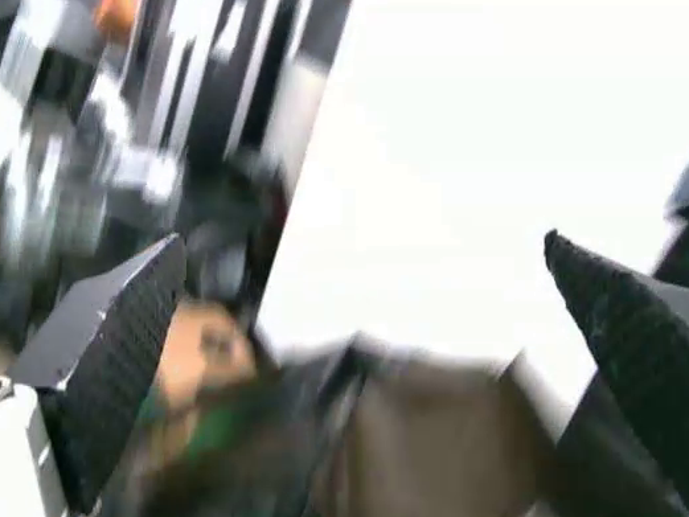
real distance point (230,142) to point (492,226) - 83.5 centimeters
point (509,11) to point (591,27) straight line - 11.0 centimeters
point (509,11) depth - 58.4 centimeters
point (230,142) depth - 119.1 centimeters
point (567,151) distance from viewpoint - 51.6 centimeters
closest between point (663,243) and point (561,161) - Point (663,243)
